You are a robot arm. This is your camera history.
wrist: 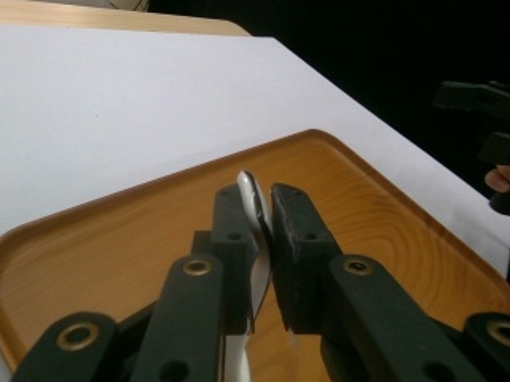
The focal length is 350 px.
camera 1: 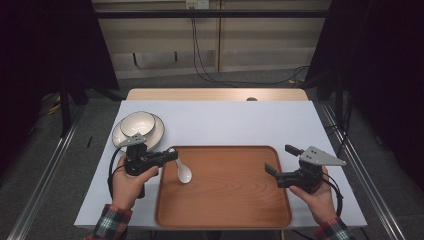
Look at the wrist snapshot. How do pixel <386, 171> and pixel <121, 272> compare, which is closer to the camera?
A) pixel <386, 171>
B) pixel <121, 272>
B
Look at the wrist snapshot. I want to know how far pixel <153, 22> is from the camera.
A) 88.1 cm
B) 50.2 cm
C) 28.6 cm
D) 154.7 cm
B
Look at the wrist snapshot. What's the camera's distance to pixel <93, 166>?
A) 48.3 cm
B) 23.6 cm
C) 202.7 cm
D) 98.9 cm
B
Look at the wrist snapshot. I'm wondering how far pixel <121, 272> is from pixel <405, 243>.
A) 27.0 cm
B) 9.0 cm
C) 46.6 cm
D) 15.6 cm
A
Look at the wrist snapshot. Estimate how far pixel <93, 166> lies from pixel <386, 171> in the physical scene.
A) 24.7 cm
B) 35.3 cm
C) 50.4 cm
B
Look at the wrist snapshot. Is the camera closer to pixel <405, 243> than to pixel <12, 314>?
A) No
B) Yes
A
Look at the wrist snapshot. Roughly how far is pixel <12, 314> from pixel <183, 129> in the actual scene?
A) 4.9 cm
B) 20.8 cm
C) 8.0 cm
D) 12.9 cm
B
